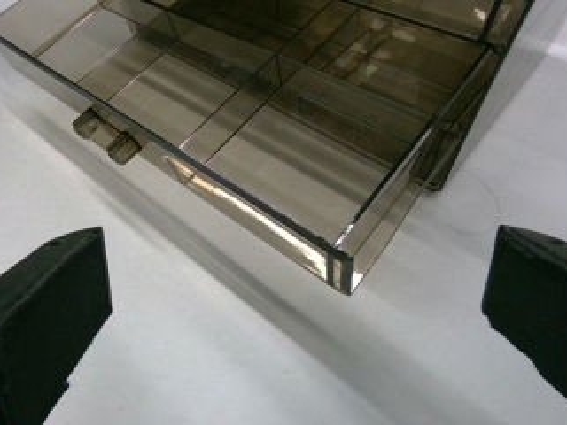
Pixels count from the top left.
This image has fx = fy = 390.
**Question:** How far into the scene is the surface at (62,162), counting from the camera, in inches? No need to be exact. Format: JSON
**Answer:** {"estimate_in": 8}

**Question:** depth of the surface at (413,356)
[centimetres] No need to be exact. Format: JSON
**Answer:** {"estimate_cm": 14}

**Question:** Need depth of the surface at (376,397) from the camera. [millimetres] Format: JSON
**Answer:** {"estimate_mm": 134}

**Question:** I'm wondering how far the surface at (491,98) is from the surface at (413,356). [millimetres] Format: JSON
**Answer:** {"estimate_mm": 101}

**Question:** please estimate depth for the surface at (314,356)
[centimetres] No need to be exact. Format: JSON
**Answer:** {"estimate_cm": 14}

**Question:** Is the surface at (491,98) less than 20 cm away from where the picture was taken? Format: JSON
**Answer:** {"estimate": true}

